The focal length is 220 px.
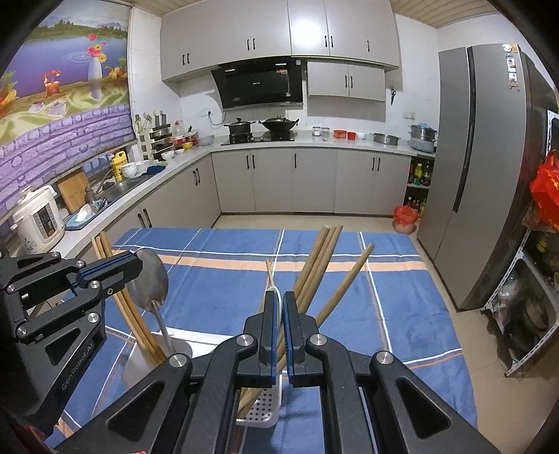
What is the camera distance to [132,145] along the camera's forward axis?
144.9 cm

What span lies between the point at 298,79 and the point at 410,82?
1378 mm

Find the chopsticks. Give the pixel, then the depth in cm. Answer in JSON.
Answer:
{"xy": [314, 265], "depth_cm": 15.8}

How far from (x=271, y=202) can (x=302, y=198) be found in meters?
0.316

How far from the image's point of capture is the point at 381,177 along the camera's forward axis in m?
1.862

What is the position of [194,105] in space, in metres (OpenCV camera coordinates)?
(-0.991, -1.649, 2.083)

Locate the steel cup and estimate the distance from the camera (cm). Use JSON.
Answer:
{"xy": [138, 363], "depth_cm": 16.6}

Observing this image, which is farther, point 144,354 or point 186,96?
point 186,96

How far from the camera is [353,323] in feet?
0.962

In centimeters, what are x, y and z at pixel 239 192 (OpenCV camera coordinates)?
(-37.2, -50.6, 213.7)

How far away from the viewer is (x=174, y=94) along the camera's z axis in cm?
187.9

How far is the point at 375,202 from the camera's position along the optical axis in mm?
2023

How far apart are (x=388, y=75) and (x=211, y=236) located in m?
2.621

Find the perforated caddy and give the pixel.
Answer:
[262, 412]

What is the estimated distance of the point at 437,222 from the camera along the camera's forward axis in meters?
1.367

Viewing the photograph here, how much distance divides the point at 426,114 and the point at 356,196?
5.024ft

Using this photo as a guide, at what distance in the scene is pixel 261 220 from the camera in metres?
2.162

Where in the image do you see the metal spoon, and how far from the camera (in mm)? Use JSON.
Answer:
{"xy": [150, 276], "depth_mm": 151}

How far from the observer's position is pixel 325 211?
216.0 centimetres

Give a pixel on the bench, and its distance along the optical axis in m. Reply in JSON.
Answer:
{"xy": [402, 314], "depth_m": 0.291}

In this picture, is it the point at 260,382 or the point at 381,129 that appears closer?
the point at 260,382
